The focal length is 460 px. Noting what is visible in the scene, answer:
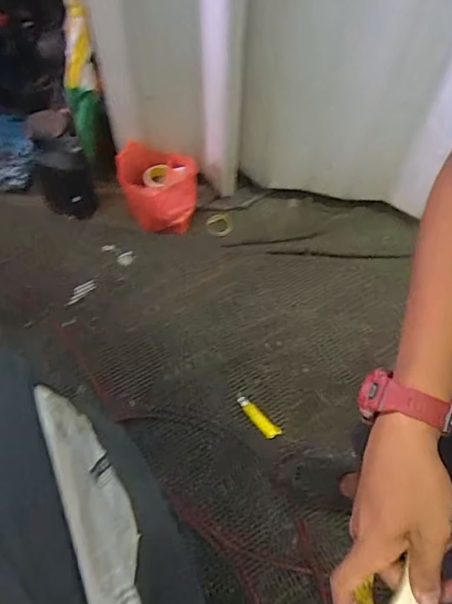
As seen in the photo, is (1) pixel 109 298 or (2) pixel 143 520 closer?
(2) pixel 143 520

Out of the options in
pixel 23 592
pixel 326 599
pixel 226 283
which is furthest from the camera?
pixel 226 283

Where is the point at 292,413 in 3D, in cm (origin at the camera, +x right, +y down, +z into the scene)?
(19.5, 32.4, 135.3)

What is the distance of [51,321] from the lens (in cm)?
142.2

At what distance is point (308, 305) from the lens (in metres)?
1.53

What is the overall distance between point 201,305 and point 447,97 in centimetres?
100.7

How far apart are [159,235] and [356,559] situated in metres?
1.41

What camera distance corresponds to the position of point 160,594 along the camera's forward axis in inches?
43.54

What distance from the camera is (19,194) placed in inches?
65.73

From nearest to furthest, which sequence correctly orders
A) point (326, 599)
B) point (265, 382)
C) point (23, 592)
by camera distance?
point (23, 592) < point (326, 599) < point (265, 382)

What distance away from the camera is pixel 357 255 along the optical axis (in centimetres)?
163.8

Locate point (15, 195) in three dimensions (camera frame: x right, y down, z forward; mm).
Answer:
(-753, -379, 1664)

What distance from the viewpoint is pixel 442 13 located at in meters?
1.19

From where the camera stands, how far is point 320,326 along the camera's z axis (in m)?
1.50

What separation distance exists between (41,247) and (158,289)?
1.433 feet

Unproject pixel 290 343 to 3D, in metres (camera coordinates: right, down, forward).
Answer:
(0.201, 0.131, 1.461)

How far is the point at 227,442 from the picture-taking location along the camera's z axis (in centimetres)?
129.8

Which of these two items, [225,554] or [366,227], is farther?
[366,227]

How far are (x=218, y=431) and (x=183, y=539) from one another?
28.5 centimetres

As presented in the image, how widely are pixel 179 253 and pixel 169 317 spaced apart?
9.96 inches

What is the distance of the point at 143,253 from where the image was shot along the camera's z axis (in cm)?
161.8

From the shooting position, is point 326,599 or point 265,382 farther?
point 265,382

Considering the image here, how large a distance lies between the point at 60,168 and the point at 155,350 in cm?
70.5
